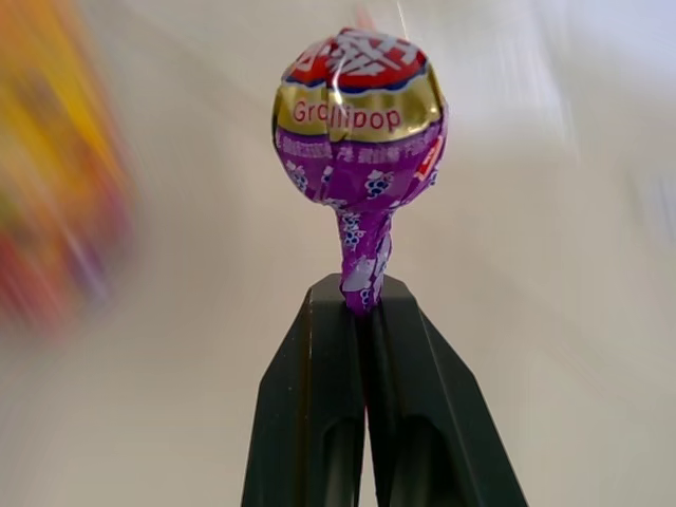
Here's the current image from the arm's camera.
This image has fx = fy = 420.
<question>At what distance from the camera does the point at (390,204) appear? Answer in a sentence.</question>
<answer>Measured from the camera, the point at (390,204) is 67 mm away.</answer>
<question>depth of the point at (324,130)
Answer in a sentence.</question>
<answer>Seen from the camera, the point at (324,130) lies at a depth of 64 mm.</answer>
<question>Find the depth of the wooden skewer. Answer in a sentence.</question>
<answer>I don't see a wooden skewer.</answer>
<question>Where along the depth axis is the purple lollipop, counting from the camera? Answer in a sentence.</question>
<answer>Seen from the camera, the purple lollipop lies at a depth of 63 mm.</answer>
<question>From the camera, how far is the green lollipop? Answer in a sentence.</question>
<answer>The camera can't see the green lollipop from here.</answer>
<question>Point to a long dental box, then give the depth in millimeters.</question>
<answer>This image doesn't seem to have a long dental box in it.</answer>
